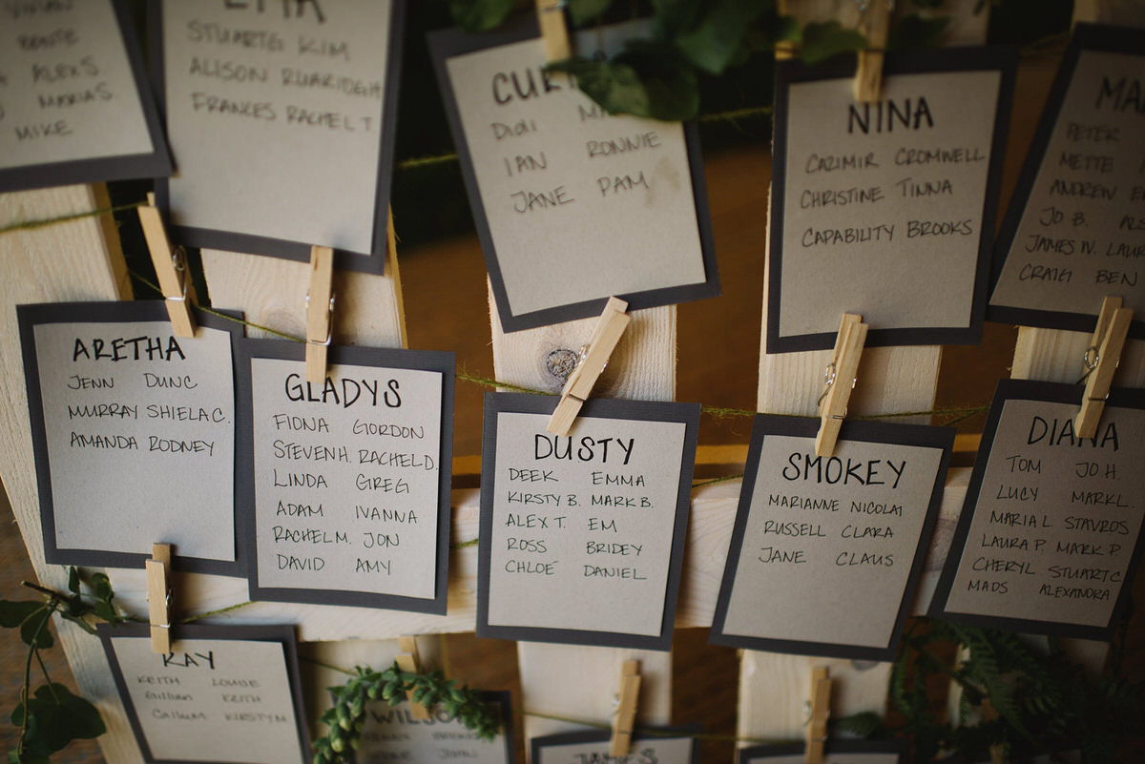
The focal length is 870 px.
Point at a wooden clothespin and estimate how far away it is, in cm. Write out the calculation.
Location: (840, 382)
Endpoints: (821, 455), (855, 315)
Size in pixels = √((855 - 821)² + (455 - 315)²) = 144 px
True size ≈ 6.9 cm
Distance = focal length × true size / size in pixels = 870 × 6.9 / 144 = 41.7 cm
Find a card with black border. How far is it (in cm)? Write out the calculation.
Location: (572, 183)
Endpoints: (452, 30), (665, 304)
Size in pixels = √((665 - 452)² + (304 - 30)²) = 347 px
True size ≈ 15.5 cm
Distance = focal length × true size / size in pixels = 870 × 15.5 / 347 = 38.9 cm
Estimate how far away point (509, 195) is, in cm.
38.7
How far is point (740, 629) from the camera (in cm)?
48.6
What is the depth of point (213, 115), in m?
0.382
